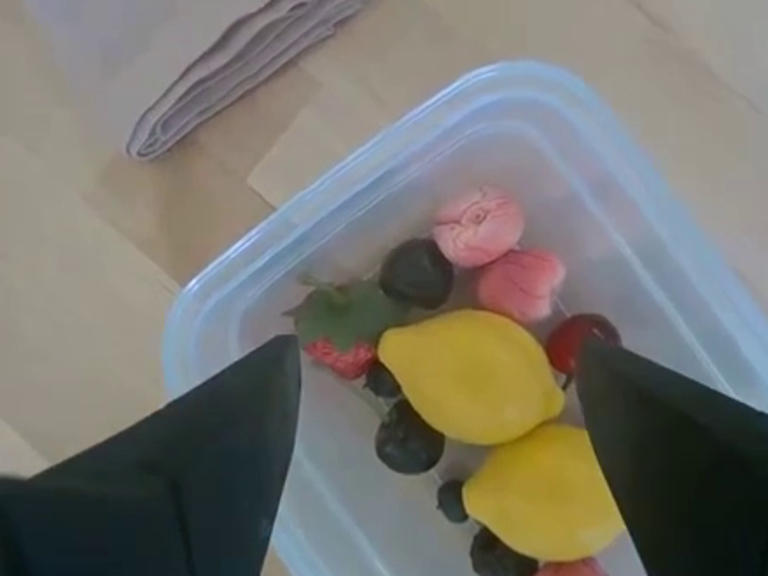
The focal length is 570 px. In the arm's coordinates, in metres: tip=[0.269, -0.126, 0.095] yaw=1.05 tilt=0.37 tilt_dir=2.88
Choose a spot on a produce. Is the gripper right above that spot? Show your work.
Produce: at (464, 359)
Going straight down, the gripper lands at: (445, 346)
Error right in the image ≈ 0.006 m
Error up in the image ≈ -0.004 m
Image right, in the arm's axes = (cos(yaw), sin(yaw)) = (cos(1.05), sin(1.05)) = (0.498, 0.867)
Image up, in the arm's axes = (-sin(yaw), cos(yaw)) = (-0.867, 0.498)
Move = error right * image right + error up * image up = 0.006 * (0.498, 0.867) + (-0.004) * (-0.867, 0.498) = (0.006, 0.003) m
New position = tip + move = (0.269, -0.126) + (0.006, 0.003) = (0.275, -0.123) m
Length of the move = sqrt(0.006^2 + 0.003^2) = 0.007 m
Lined up (within 0.02 m)? 0.007 < 0.02, so yes
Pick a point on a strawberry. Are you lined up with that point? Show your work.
Strawberry: at (343, 316)
Going straight down, the gripper lands at: (445, 346)
Error right in the image ≈ -0.034 m
Error up in the image ≈ 0.008 m
Image right, in the arm's axes = (cos(yaw), sin(yaw)) = (cos(1.05), sin(1.05)) = (0.498, 0.867)
Image up, in the arm's axes = (-sin(yaw), cos(yaw)) = (-0.867, 0.498)
Move = error right * image right + error up * image up = -0.034 * (0.498, 0.867) + 0.008 * (-0.867, 0.498) = (-0.024, -0.025) m
New position = tip + move = (0.269, -0.126) + (-0.024, -0.025) = (0.245, -0.151) m
Length of the move = sqrt((-0.024)^2 + (-0.025)^2) = 0.035 m
Lined up (within 0.02 m)? 0.035 >= 0.02, so no
